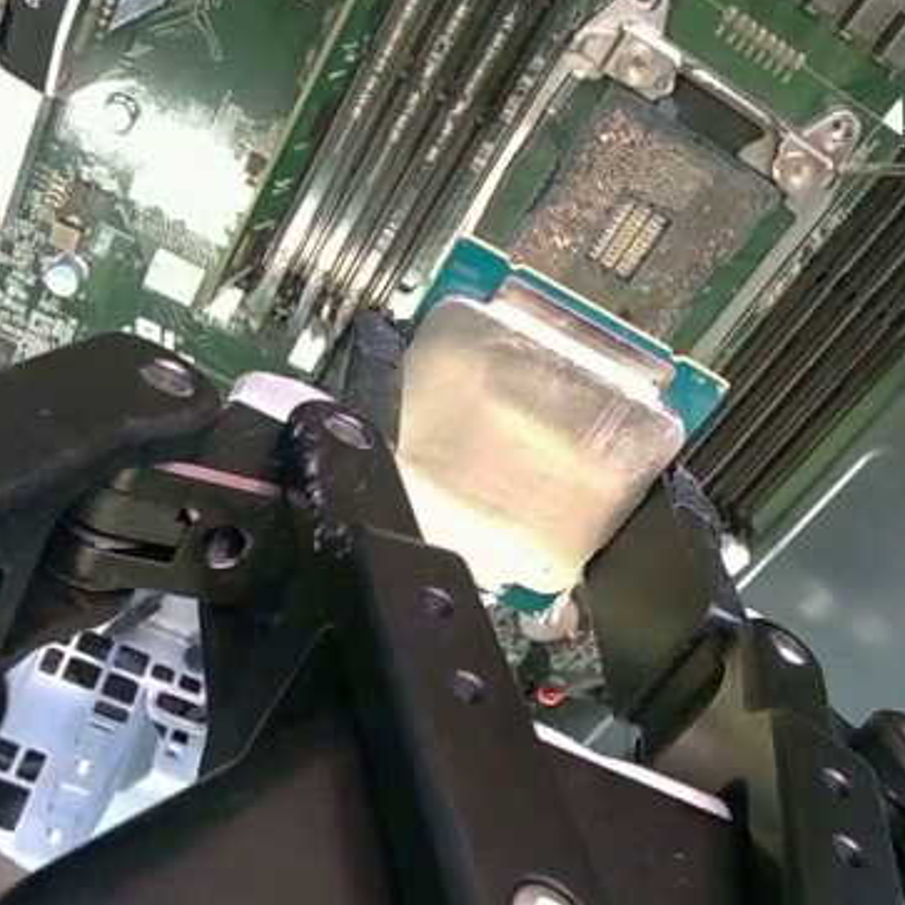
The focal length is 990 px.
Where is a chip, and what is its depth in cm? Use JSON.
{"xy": [649, 203], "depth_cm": 24.0}
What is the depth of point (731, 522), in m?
0.288
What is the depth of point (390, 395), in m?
0.130
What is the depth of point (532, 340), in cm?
13.5
